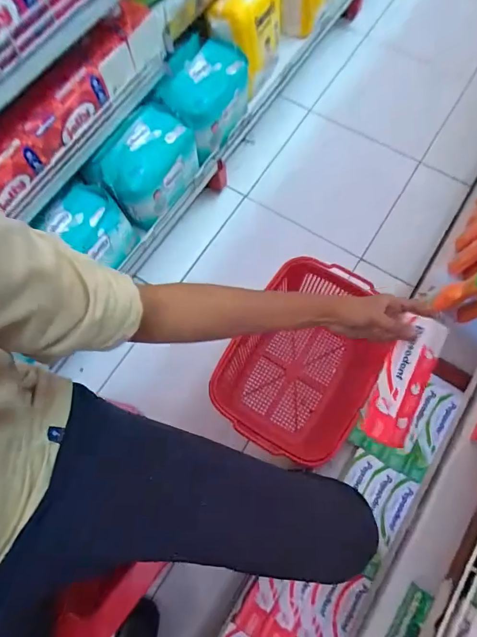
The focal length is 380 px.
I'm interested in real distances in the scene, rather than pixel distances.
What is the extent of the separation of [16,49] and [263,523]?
708mm

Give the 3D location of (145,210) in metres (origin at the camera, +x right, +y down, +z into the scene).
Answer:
(-0.208, -0.243, 0.842)

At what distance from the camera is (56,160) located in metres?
0.699

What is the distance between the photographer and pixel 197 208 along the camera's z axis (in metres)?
1.081

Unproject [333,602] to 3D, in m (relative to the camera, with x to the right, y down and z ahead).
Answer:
(0.177, 0.526, 0.696)

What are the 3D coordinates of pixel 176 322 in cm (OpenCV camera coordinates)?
(-7.8, 0.5, 47.1)

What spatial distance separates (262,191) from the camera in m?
1.342

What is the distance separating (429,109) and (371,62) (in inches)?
10.23

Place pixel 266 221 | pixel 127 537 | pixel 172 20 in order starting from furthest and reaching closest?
pixel 266 221, pixel 172 20, pixel 127 537

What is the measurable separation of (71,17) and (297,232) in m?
0.732

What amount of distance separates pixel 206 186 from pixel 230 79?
0.861ft

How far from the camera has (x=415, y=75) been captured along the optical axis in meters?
1.252

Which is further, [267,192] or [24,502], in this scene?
[267,192]

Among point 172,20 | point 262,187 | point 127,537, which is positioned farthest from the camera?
point 262,187

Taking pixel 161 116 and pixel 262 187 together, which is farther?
pixel 262 187

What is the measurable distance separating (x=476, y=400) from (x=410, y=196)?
0.894 m

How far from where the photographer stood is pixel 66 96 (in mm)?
650

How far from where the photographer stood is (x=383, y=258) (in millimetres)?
1402

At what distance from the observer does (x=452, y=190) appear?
3.861 ft

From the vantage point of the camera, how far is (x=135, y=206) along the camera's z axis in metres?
0.828

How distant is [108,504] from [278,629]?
0.452 m

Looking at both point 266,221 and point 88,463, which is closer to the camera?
point 88,463

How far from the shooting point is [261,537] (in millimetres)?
464
